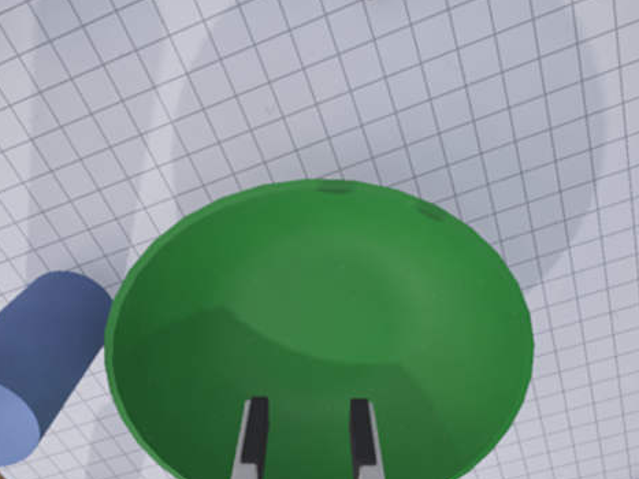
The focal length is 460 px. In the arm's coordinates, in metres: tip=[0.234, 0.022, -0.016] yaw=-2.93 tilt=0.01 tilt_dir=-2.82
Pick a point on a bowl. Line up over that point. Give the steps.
Bowl: at (318, 340)
Where the gripper would land: (309, 302)
Error right in the picture ≈ 0.004 m
Error up in the picture ≈ -0.019 m
Picture right, in the arm's axes = (cos(yaw), sin(yaw)) = (cos(-2.93), sin(-2.93)) = (-0.978, -0.210)
Picture up, in the arm's axes = (-sin(yaw), cos(yaw)) = (0.210, -0.978)
Move = error right · picture right + error up · picture up = 0.004 · (-0.978, -0.210) + (-0.019) · (0.210, -0.978) = (-0.008, 0.018) m
Goal = tip + move = (0.234, 0.022) + (-0.008, 0.018) = (0.226, 0.040) m
Distance to move = √((-0.008)² + 0.018²) = 0.01970 m
Lined up to begin with (within 0.02 m)? 0.01970 < 0.02, so yes
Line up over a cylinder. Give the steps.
Cylinder: at (29, 366)
Where the gripper would land: (309, 302)
Error right in the picture ≈ -0.090 m
Error up in the picture ≈ 0.006 m, ignoring height (the point only appears below the landing spot because of the viewpoint)
Picture right, in the arm's axes = (cos(yaw), sin(yaw)) = (cos(-2.93), sin(-2.93)) = (-0.978, -0.210)
Picture up, in the arm's axes = (-sin(yaw), cos(yaw)) = (0.210, -0.978)
Move = error right · picture right + error up · picture up = -0.090 · (-0.978, -0.210) + 0.006 · (0.210, -0.978) = (0.089, 0.013) m
Goal = tip + move = (0.234, 0.022) + (0.089, 0.013) = (0.323, 0.035) m
Distance to move = √(0.089² + 0.013²) = 0.090 m
Lined up to begin with (within 0.02 m)? 0.090 ≥ 0.02, so no
